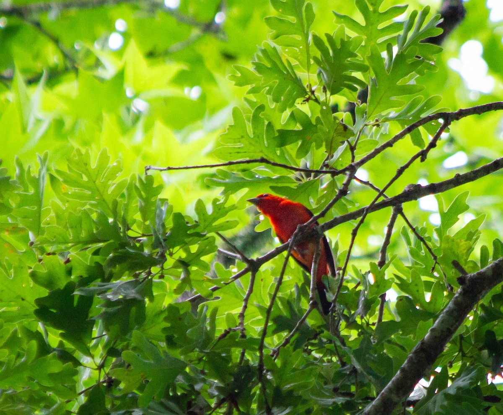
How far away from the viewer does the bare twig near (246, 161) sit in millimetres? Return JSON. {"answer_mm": 862}
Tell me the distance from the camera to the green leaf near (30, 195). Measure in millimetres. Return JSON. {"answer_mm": 876}
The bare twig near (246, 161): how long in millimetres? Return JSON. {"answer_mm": 232}
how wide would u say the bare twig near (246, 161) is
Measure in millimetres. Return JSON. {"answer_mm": 4}
